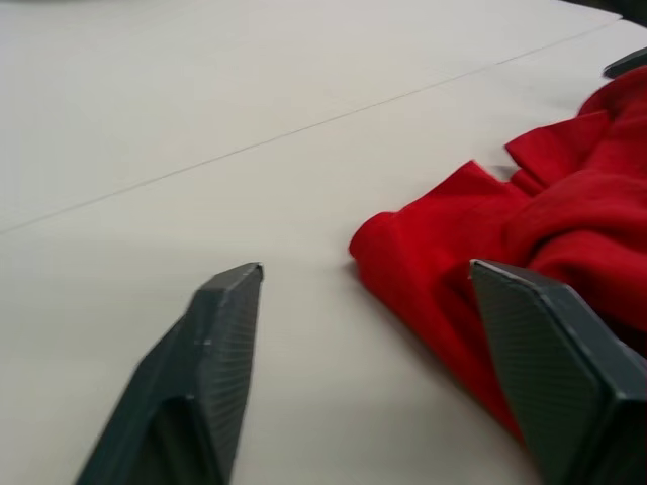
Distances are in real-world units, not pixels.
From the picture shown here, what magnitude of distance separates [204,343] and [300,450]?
38 mm

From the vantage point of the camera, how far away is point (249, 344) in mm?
81

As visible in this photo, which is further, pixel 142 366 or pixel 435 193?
pixel 435 193

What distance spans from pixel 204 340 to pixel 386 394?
5.5 centimetres

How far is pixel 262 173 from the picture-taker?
166 mm

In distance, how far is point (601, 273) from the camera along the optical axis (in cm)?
9.1

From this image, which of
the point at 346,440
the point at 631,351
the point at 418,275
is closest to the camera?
the point at 631,351

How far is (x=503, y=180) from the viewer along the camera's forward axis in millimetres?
172

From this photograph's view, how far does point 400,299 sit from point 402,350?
0.020 metres

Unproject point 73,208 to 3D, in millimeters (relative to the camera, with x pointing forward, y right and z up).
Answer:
(139, -89, 12)

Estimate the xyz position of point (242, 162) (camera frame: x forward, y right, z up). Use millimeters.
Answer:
(170, -35, 34)

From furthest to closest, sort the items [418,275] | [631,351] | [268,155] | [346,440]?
[268,155]
[418,275]
[346,440]
[631,351]

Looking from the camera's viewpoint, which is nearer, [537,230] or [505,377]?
[505,377]

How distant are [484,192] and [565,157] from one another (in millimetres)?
62

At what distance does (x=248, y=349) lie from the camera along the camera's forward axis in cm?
8.0

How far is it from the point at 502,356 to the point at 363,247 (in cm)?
6.1

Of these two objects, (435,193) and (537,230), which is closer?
(537,230)

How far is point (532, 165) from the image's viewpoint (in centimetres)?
18.0

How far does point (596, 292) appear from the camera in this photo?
0.090 metres

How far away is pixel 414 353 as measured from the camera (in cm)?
11.2

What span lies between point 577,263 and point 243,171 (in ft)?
0.406

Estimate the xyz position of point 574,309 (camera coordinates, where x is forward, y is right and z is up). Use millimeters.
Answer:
(68, 43, -12)

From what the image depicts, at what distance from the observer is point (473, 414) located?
0.098 meters
